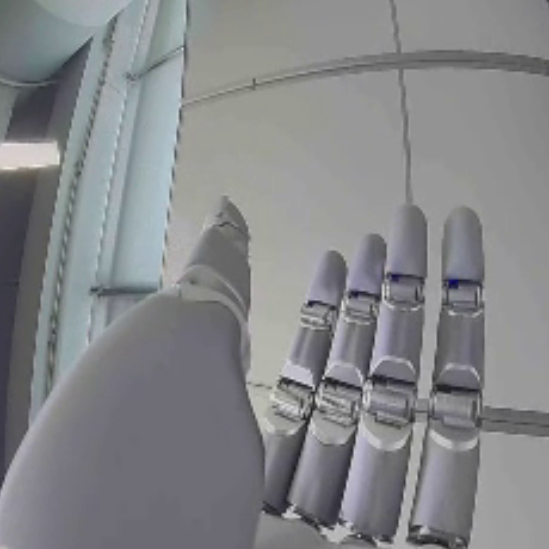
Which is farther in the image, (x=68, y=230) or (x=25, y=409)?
(x=68, y=230)

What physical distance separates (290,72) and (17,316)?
1.745m

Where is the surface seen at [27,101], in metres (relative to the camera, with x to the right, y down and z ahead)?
(-1.449, -0.911, 1.509)

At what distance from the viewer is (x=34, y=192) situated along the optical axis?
1576 mm

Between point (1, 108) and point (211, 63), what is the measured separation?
133.9cm

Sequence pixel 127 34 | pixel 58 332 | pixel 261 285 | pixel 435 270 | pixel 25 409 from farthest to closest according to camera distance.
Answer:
pixel 127 34, pixel 58 332, pixel 25 409, pixel 261 285, pixel 435 270

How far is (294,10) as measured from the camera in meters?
1.100

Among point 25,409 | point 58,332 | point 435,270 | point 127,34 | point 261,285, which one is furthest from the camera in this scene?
point 127,34

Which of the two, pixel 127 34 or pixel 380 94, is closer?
pixel 380 94

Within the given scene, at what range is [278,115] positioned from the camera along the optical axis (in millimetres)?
1090

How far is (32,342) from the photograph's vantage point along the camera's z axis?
1.414m

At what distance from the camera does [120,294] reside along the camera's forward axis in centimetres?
190.8

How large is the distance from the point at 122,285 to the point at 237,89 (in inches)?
51.78

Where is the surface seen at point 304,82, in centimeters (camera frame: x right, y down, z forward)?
(11.4, -53.0, 106.2)

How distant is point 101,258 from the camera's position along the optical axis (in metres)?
1.994

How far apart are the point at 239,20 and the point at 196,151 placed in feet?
1.604

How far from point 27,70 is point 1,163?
2.042 feet

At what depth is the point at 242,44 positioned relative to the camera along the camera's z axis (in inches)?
46.57

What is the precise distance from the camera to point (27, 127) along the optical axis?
1.532 metres

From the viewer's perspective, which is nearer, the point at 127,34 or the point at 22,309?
the point at 22,309

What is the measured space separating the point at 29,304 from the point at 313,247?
1555 mm

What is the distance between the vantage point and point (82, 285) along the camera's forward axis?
6.084 feet

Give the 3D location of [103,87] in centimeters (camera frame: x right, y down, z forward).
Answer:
(-113.9, -109.0, 193.1)
